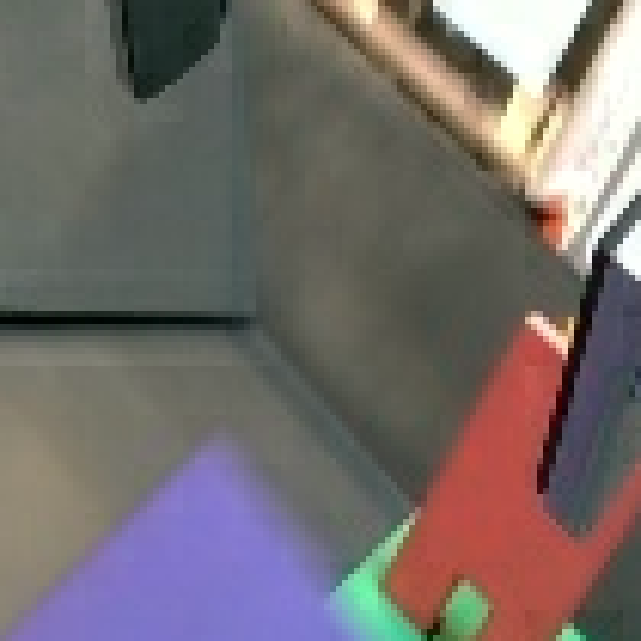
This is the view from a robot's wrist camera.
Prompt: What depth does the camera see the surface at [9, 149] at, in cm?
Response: That's 46.4 cm.

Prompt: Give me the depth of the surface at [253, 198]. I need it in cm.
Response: Somewhere near 65.8 cm.

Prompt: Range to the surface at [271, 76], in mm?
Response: Approximately 662 mm.

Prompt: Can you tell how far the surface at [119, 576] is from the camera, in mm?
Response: I'd estimate 180 mm.

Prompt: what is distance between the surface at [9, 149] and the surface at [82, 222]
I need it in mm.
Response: Looks like 53 mm.

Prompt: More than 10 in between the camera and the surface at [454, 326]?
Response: Yes.

